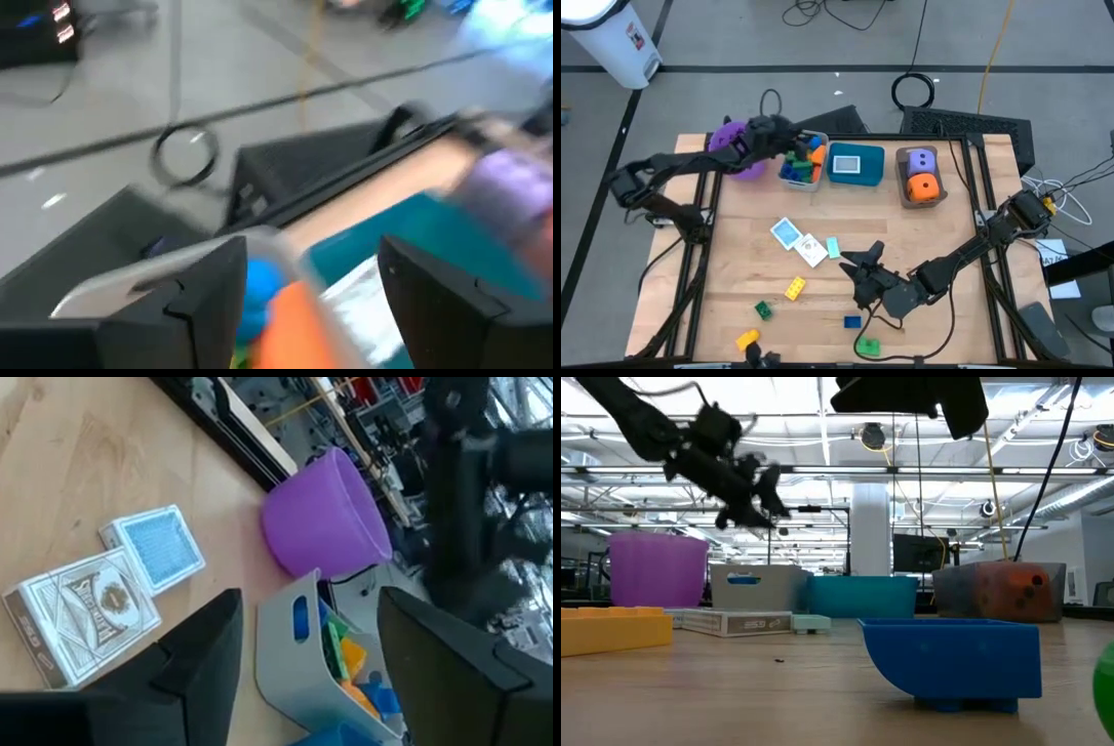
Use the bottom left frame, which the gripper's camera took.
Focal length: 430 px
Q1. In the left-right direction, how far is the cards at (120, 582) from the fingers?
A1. 114 mm left

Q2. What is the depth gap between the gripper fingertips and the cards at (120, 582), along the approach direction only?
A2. Roughly 169 mm

